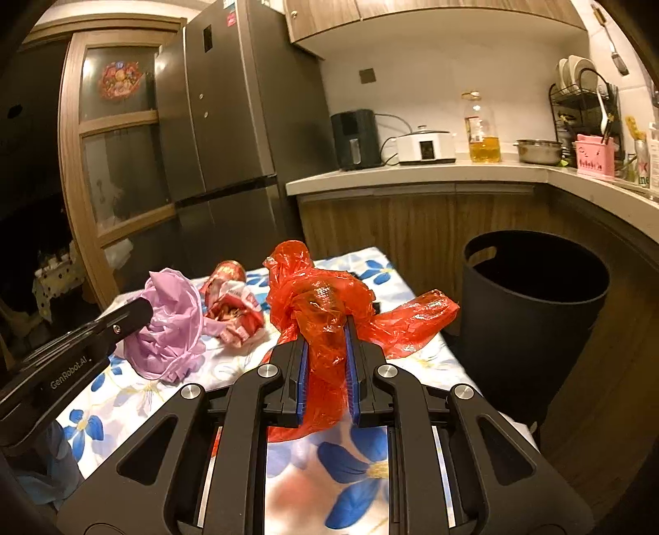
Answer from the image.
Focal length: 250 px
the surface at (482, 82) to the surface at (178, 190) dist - 172 centimetres.
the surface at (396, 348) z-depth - 13 centimetres.
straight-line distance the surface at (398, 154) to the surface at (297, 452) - 113 centimetres.
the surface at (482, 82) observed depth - 86 centimetres.
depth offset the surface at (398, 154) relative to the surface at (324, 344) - 91 centimetres.
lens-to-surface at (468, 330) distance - 27 centimetres.
